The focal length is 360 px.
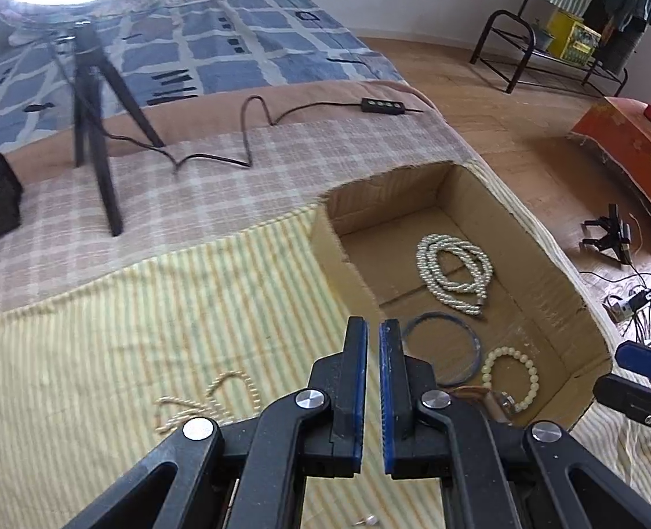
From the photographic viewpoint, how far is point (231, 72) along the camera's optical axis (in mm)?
534

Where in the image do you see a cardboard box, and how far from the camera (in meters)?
(544, 267), 0.288 meters

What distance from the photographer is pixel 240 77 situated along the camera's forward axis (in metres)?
0.521

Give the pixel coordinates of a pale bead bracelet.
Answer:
[509, 374]

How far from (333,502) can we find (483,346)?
0.601 feet

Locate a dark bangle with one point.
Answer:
(443,348)

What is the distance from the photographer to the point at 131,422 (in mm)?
216

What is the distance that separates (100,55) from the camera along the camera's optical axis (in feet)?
0.760

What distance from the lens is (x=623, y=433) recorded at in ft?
0.795

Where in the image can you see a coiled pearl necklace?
[454, 267]

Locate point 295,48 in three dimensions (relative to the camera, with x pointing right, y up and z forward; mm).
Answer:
(-72, 435, 631)

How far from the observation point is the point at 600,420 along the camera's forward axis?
253 mm

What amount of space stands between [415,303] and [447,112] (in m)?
1.145

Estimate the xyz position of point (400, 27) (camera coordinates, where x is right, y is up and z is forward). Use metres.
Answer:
(0.359, 1.240, 1.545)

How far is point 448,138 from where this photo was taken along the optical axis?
0.470 m

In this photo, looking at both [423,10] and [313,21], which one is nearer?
[313,21]

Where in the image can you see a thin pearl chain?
(208,397)

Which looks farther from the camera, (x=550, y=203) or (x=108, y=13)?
(x=550, y=203)

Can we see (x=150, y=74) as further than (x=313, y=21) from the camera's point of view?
No

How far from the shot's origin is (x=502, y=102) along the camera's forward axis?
137.3 centimetres

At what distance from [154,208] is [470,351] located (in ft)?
1.074

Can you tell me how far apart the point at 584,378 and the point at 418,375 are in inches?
10.86
